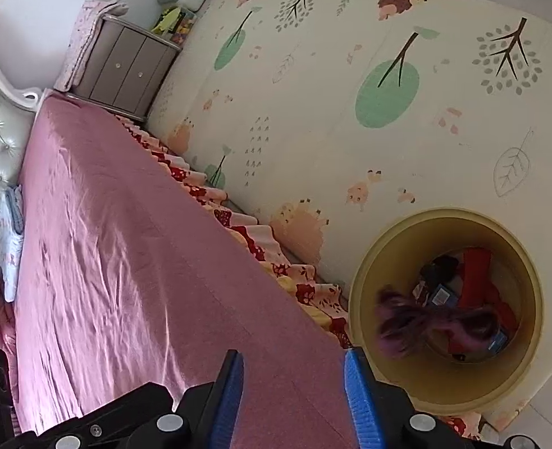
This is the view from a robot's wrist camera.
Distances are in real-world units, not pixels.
distance from pixel <459, 186> to pixel <391, 77> is roughly 342 millimeters
The depth of pixel <391, 77> is 796 millimeters.
Weighing pixel <67, 22> against pixel <350, 438> for camera distance, the nearer is pixel <350, 438>.
Measured from the camera, pixel <524, 258> is 344 millimeters away.
The distance from the camera to pixel <337, 211> is 837 millimeters.
From where the picture was taken, pixel <459, 186> is about 655 millimeters away.
